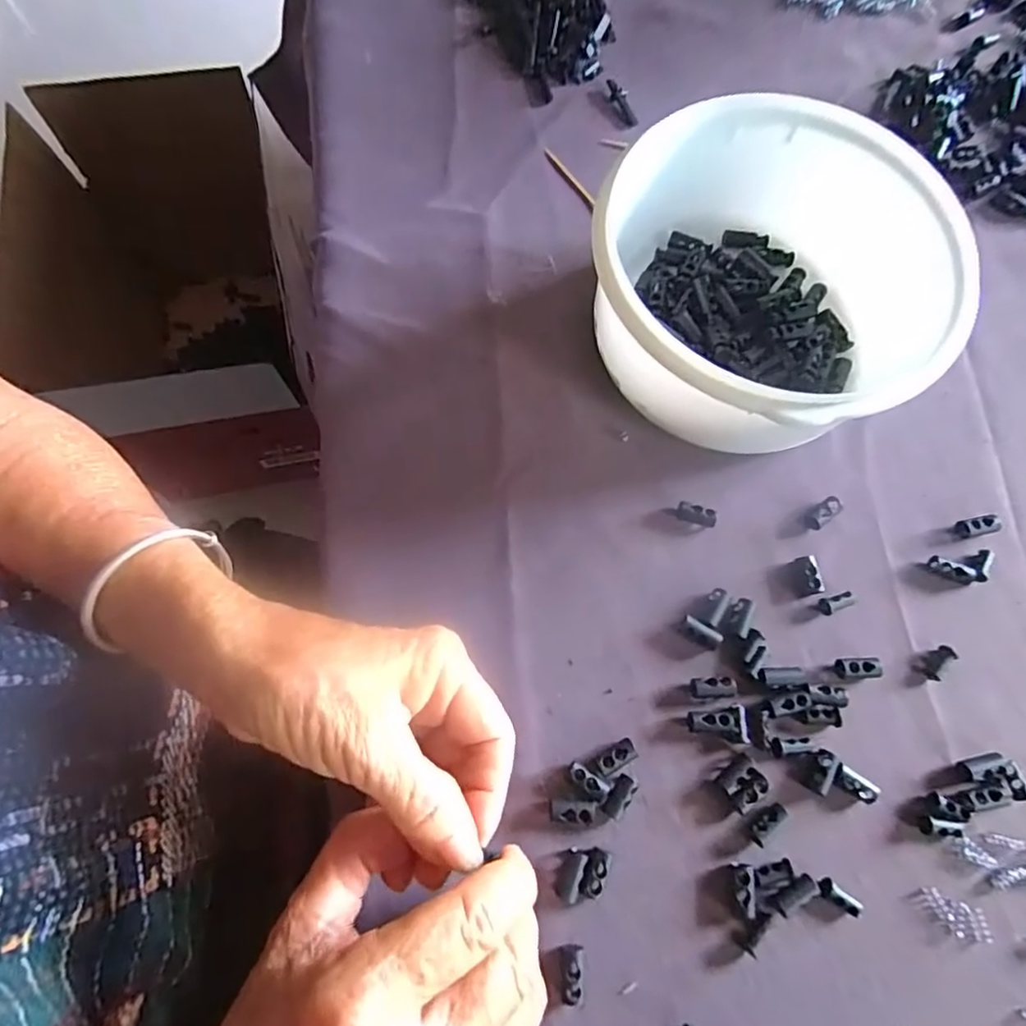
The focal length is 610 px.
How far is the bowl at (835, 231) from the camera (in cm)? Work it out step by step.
Endpoints: (593, 266), (979, 266)
Real span ≈ 18.5 cm
Span in the image = 979 - 593 = 386 px
Distance = focal length × real span / span in the image = 610 × 18.5 / 386 = 29.2 cm
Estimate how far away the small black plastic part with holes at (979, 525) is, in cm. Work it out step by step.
Endpoints: (952, 532), (1001, 520)
Real span ≈ 2.5 cm
Span in the image = √((1001 - 952)² + (532 - 520)²) = 50 px
Distance = focal length × real span / span in the image = 610 × 2.5 / 50 = 30.5 cm
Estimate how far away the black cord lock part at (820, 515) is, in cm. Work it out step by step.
Endpoints: (804, 527), (840, 501)
Real span ≈ 2.2 cm
Span in the image = √((840 - 804)² + (527 - 501)²) = 44 px
Distance = focal length × real span / span in the image = 610 × 2.2 / 44 = 30.5 cm
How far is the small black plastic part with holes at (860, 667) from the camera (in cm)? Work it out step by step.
Endpoints: (832, 669), (882, 669)
Real span ≈ 2.3 cm
Span in the image = 882 - 832 = 50 px
Distance = focal length × real span / span in the image = 610 × 2.3 / 50 = 28.1 cm
